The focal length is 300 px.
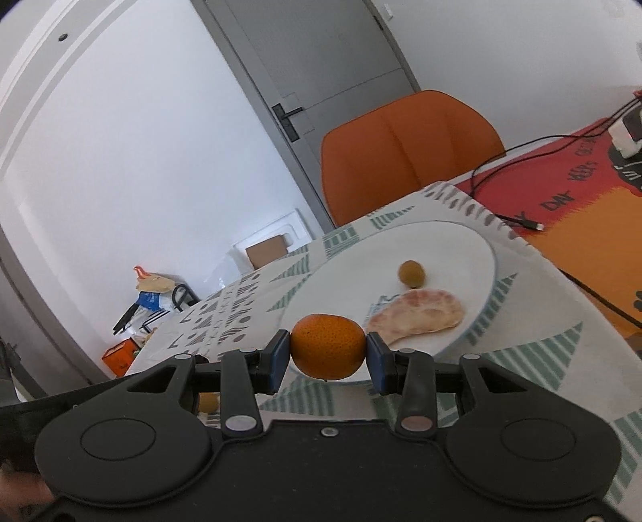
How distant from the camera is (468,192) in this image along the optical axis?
1.375ft

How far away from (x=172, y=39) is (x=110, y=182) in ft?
3.30

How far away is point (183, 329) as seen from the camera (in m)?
0.51

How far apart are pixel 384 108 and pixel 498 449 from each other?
83.2cm

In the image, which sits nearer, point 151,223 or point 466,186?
point 466,186

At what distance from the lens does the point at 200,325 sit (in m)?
0.48

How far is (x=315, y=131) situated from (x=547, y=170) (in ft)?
4.53

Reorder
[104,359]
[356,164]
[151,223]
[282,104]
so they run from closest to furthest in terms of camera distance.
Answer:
[356,164]
[282,104]
[151,223]
[104,359]

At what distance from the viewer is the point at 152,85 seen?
1.31 meters

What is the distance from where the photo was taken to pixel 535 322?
18.0cm

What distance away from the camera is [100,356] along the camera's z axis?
205.8 centimetres

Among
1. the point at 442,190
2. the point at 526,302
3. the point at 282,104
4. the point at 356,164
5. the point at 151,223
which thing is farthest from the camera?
the point at 151,223

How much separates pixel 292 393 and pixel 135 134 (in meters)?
1.91

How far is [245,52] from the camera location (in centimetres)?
129.5

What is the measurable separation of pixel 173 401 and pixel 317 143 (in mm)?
1657

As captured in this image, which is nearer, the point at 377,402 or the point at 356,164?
the point at 377,402

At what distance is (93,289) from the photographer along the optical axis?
186.3 centimetres

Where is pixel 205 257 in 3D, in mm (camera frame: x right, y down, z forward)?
(-806, -58, 1823)

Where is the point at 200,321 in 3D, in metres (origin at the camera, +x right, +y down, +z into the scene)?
(-0.234, 0.097, 0.498)

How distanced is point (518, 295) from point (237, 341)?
31.5cm

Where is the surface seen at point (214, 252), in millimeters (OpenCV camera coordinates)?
(-734, -93, 1808)

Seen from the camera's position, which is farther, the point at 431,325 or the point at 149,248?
the point at 149,248

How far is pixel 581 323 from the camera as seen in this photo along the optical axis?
150 mm
